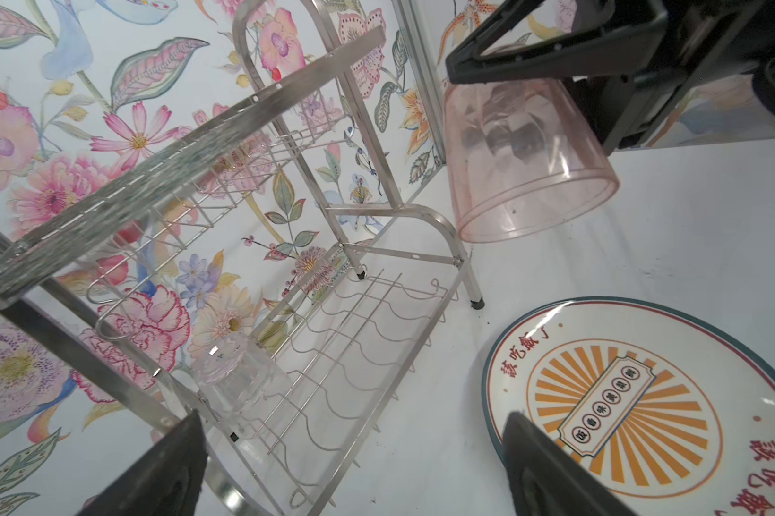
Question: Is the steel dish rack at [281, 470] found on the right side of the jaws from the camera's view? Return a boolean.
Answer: false

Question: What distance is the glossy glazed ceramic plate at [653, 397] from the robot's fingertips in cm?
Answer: approx. 30.4 cm

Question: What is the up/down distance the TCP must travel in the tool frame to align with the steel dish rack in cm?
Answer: down by 30.4 cm

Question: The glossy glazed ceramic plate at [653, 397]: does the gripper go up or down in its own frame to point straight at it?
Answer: down

